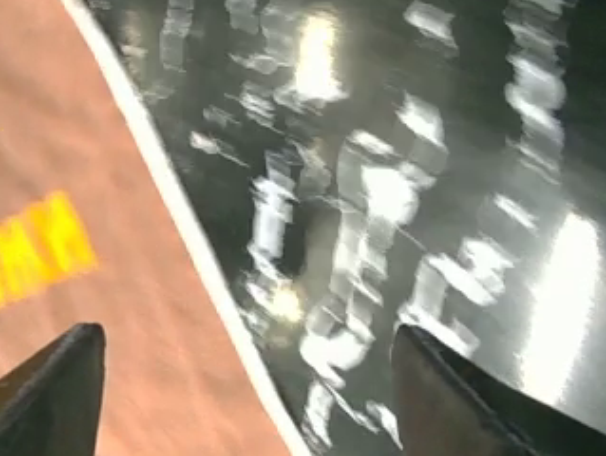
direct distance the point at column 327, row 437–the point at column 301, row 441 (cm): 1.4
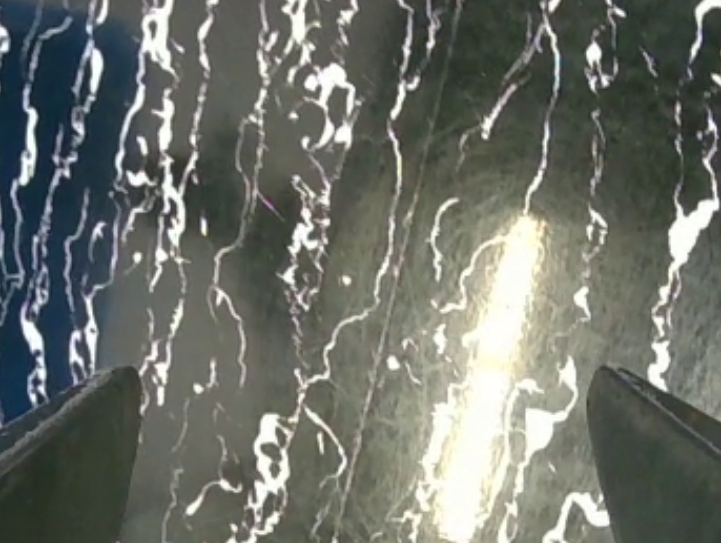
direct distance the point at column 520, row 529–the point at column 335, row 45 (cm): 25.3
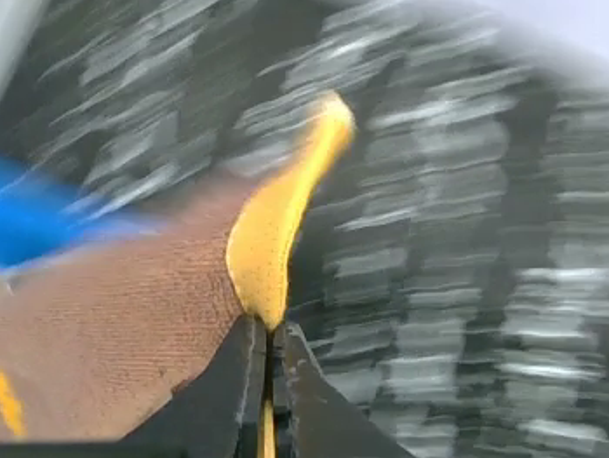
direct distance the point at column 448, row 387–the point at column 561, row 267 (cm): 14.2
